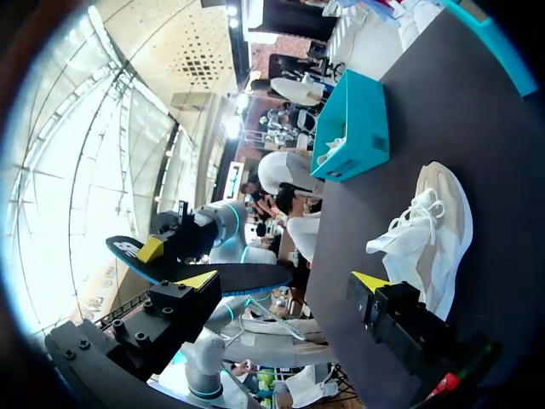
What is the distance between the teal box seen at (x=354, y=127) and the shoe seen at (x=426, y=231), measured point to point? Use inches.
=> approx. 13.1 in
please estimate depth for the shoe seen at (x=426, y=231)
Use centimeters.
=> approx. 17.5 cm
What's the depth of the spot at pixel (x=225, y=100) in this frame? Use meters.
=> approx. 5.269 m
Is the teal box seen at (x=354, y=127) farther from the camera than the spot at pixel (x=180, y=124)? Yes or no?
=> no
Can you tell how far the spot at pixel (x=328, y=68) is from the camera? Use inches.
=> approx. 128.7 in
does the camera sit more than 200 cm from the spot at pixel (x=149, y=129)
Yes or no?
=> yes
